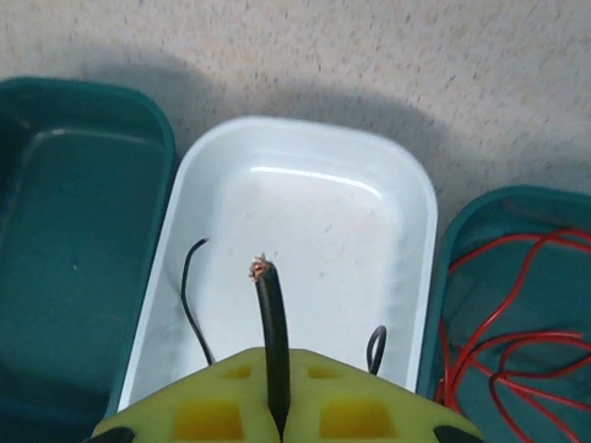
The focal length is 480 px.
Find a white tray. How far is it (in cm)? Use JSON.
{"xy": [337, 204], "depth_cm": 35.4}
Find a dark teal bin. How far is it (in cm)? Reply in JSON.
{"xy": [558, 298], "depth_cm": 32.5}
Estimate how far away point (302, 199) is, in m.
0.357
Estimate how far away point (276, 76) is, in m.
0.387
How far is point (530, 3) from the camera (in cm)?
38.1
